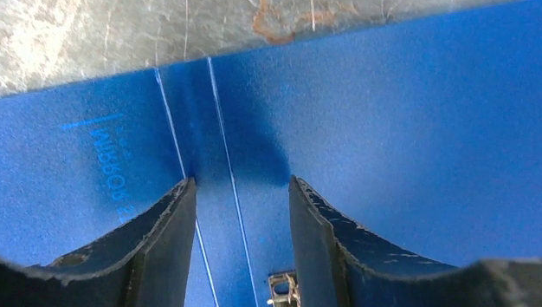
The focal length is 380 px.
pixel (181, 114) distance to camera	14 cm.
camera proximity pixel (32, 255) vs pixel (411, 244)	Pixel (32, 255).
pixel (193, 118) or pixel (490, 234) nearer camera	Pixel (193, 118).
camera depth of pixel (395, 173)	17 cm.
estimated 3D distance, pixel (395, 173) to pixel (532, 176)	7 cm.
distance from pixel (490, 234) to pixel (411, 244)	4 cm.
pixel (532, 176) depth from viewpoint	19 cm.
